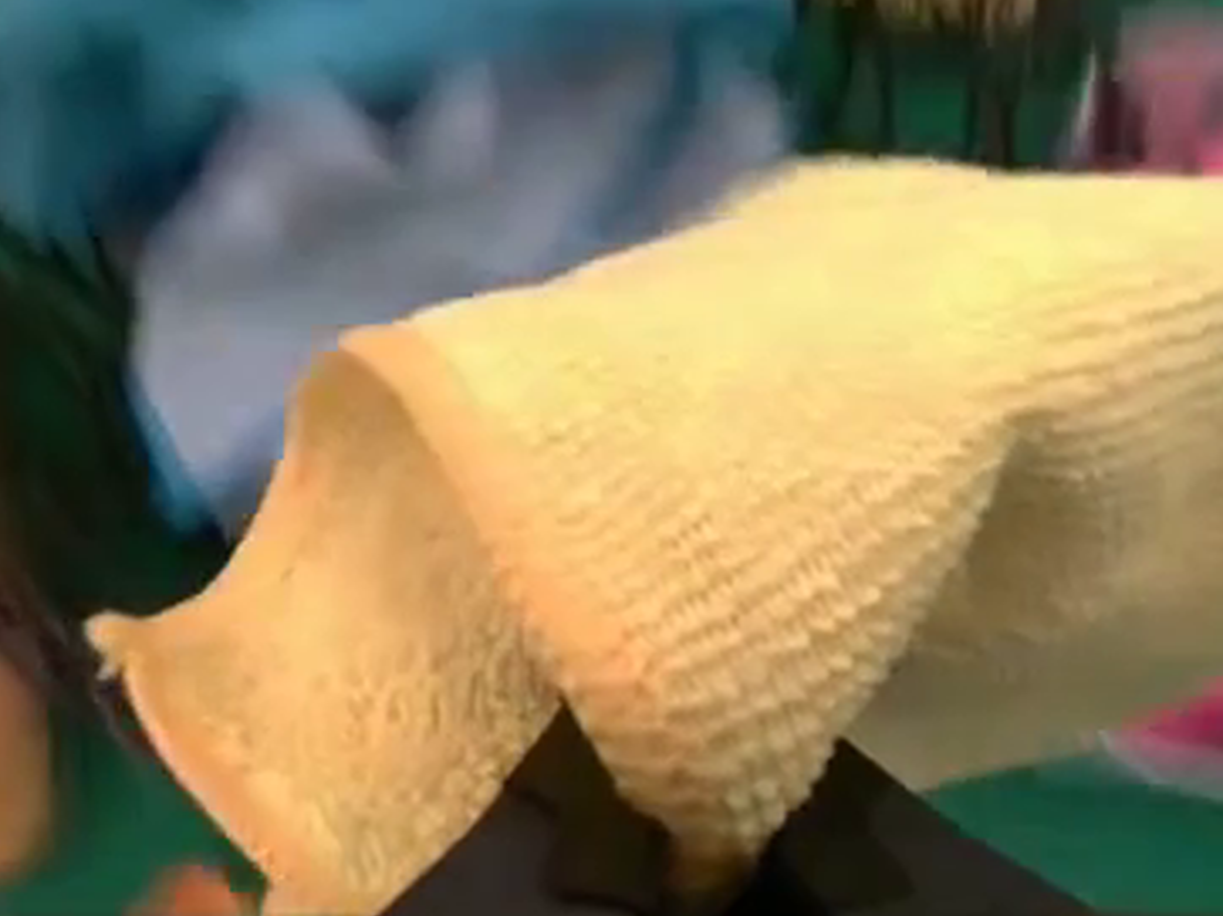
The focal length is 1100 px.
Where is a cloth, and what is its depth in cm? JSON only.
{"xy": [332, 234], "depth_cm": 25.5}
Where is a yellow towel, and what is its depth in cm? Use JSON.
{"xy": [978, 437], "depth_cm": 8.9}
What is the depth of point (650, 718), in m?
0.071
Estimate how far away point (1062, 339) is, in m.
0.095
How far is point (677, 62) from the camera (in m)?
0.276
